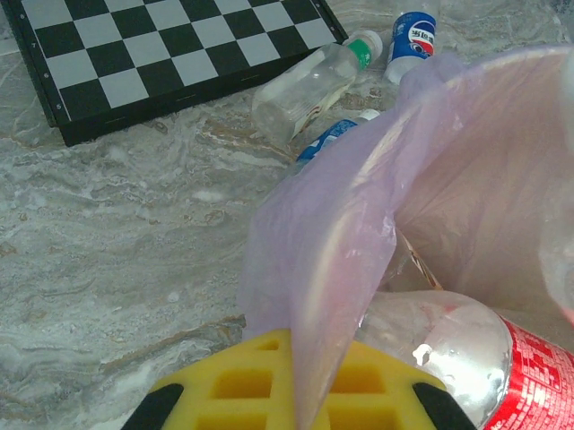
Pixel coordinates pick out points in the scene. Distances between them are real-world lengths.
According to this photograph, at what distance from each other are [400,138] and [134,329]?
1.093 ft

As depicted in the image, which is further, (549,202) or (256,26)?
(256,26)

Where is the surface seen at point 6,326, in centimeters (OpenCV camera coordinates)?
(-26.4, 10.3, 32.2)

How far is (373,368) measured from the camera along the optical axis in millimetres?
69

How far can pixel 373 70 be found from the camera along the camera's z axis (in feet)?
1.611

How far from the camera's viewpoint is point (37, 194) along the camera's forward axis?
0.361 meters

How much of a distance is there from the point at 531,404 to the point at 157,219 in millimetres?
346

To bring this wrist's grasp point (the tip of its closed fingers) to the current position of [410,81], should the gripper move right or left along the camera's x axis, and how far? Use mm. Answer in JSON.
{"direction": "right", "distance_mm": 37}

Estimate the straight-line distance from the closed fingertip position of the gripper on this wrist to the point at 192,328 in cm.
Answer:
28.8

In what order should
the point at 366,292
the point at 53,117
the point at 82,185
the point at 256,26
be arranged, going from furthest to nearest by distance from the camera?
1. the point at 256,26
2. the point at 82,185
3. the point at 53,117
4. the point at 366,292

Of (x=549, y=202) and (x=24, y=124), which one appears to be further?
(x=24, y=124)

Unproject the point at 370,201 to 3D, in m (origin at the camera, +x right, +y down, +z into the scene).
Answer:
(0.019, -0.003, 0.082)

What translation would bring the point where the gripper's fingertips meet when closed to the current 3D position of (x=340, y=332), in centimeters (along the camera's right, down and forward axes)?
(0.8, -1.2, -2.3)

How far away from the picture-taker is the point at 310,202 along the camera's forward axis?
0.304 ft

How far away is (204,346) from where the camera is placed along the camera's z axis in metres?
0.348

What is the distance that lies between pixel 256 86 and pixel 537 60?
0.368 m

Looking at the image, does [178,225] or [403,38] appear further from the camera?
[403,38]

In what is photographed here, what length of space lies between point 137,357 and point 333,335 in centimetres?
32.7

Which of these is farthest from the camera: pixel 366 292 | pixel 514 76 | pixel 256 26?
pixel 256 26

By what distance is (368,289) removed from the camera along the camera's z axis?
73 mm

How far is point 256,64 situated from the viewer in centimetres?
41.1

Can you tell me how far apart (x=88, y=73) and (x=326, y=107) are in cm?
26.3

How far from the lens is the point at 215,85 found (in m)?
0.406

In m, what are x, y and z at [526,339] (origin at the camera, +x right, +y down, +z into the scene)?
(0.099, 0.052, 0.147)

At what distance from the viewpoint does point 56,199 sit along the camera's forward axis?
0.364 metres

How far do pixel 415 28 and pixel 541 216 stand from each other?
0.368 metres

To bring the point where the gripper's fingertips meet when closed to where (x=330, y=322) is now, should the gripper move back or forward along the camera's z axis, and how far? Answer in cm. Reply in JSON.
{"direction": "back", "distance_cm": 2.3}
